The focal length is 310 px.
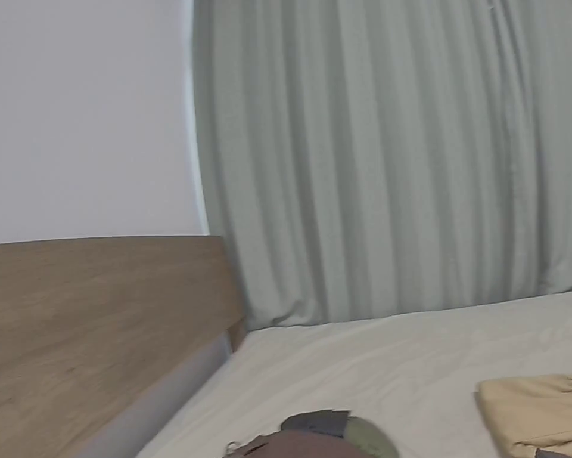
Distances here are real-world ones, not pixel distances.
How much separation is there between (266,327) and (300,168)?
756 millimetres

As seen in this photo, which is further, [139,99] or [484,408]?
[139,99]

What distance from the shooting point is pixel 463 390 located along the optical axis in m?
0.567

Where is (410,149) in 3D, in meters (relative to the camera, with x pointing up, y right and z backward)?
(0.385, 0.550, -1.367)

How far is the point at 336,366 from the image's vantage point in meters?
0.882

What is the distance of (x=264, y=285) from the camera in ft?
4.772

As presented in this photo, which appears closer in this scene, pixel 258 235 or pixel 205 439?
pixel 205 439

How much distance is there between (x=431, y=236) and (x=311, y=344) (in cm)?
75.4

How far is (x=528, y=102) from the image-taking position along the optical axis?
4.006ft

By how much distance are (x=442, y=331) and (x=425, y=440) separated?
0.650 metres

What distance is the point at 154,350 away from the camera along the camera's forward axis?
815 millimetres

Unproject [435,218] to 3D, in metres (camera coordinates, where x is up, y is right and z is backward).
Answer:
(0.071, 0.684, -1.351)

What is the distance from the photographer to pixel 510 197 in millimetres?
1258

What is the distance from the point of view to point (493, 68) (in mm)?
1287

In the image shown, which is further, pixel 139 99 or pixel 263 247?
pixel 263 247

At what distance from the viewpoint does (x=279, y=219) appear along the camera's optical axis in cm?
146.4

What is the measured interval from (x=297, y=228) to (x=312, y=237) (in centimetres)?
8.3

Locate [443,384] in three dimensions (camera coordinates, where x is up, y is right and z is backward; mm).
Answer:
(-376, 375, -625)

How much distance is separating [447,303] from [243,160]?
118.7 cm

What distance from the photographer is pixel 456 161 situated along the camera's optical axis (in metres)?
1.328

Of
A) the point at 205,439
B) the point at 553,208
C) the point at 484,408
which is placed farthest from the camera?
the point at 553,208

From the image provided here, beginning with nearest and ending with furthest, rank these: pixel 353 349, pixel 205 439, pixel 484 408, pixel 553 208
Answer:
pixel 484 408 < pixel 205 439 < pixel 353 349 < pixel 553 208

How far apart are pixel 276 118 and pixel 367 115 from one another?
0.417 meters
